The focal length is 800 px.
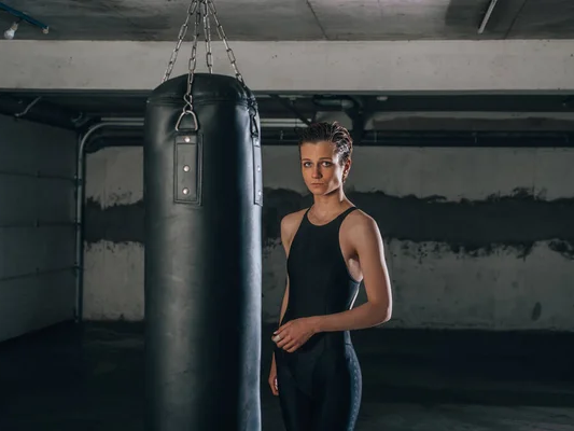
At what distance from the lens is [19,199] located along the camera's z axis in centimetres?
869

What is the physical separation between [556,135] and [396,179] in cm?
190

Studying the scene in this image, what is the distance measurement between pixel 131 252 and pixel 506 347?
4.67 metres

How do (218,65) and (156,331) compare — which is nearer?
(156,331)

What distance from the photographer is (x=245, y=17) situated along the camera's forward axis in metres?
5.54

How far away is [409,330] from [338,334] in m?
6.82

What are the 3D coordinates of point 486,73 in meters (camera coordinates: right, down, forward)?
(1.50, -1.07, 6.05)

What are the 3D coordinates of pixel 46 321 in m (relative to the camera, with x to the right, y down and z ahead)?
(-2.80, 1.24, 9.35)

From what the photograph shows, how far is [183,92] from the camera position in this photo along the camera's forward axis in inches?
117

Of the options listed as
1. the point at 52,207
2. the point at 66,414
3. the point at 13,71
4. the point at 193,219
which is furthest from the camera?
the point at 52,207

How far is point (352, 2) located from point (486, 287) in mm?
5318

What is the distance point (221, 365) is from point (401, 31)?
3.67 metres

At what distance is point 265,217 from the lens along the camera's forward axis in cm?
984

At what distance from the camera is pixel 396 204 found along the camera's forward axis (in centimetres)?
971

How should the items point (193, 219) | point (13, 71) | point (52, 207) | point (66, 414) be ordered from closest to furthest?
point (193, 219), point (66, 414), point (13, 71), point (52, 207)

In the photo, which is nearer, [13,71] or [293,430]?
[293,430]

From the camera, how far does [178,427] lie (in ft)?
9.58

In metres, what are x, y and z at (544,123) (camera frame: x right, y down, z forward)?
(3.07, -1.10, 9.56)

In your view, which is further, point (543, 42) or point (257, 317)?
point (543, 42)

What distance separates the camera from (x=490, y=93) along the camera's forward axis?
614 cm

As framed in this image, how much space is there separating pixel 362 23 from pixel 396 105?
3.60 metres

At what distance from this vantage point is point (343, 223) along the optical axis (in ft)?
9.50

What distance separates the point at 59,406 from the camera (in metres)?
5.61
